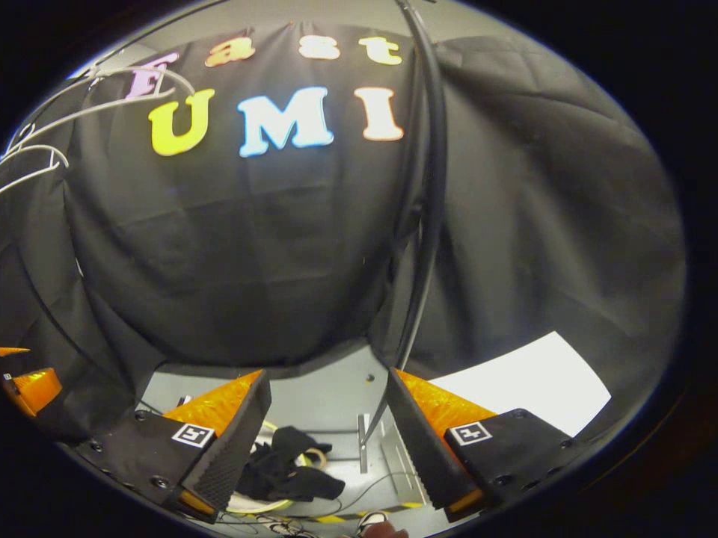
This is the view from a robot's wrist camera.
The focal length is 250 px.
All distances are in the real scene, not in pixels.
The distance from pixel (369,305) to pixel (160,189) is 1109mm.
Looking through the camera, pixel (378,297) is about 1147mm away.
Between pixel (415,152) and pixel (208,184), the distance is 793mm.
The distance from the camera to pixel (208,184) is 703mm.
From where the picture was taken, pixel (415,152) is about 806mm away.
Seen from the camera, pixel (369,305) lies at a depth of 1152mm.
